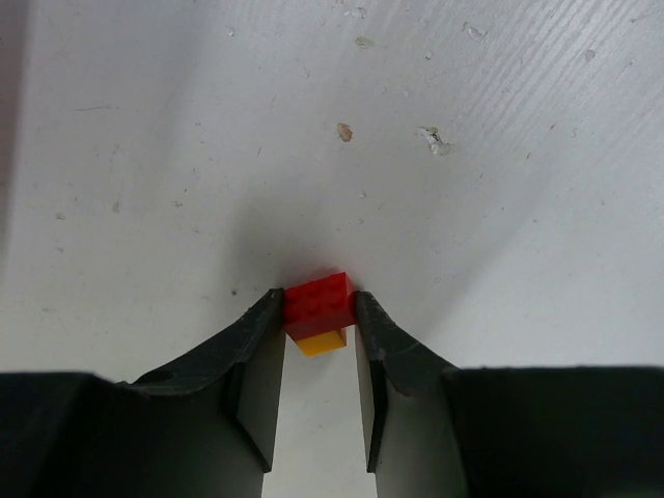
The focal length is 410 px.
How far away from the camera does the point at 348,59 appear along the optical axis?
110 millimetres

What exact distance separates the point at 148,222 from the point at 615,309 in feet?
0.563

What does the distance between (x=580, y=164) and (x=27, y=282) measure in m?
0.194

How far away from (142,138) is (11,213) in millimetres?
56

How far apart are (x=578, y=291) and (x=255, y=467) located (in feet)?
0.413

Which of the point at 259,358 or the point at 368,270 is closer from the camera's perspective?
the point at 259,358

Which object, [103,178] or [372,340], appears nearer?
[372,340]

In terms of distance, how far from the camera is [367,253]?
140 millimetres

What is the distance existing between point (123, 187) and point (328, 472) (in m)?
0.166

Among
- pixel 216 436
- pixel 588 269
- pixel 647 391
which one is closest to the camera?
pixel 647 391

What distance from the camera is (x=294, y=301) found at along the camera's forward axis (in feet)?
0.467

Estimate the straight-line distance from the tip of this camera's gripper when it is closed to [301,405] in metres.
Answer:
0.060

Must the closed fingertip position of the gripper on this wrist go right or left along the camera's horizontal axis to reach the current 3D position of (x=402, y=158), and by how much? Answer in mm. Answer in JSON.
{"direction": "right", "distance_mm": 26}

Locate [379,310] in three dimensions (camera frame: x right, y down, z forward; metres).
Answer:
(0.013, 0.016, 0.117)

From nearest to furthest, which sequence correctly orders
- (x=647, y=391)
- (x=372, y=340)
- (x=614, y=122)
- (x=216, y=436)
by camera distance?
(x=647, y=391) → (x=216, y=436) → (x=372, y=340) → (x=614, y=122)

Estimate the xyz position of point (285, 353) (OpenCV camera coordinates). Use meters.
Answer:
(-0.020, 0.040, 0.164)

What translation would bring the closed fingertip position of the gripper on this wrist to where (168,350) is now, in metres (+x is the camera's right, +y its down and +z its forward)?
(-0.062, 0.023, 0.015)

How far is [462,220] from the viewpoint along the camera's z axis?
133 mm

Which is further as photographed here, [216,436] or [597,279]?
[597,279]

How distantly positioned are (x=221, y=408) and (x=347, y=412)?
0.127 m

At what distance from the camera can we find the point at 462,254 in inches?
5.51

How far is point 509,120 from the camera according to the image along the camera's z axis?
117 millimetres

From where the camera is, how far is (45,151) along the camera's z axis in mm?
123

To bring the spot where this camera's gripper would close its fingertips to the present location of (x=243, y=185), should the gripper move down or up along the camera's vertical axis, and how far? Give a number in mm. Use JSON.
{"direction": "up", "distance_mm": 38}

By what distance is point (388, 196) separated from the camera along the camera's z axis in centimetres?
12.9

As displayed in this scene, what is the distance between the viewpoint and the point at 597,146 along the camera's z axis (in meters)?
0.121

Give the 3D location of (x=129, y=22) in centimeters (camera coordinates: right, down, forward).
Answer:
(-5.4, -6.1, 10.6)
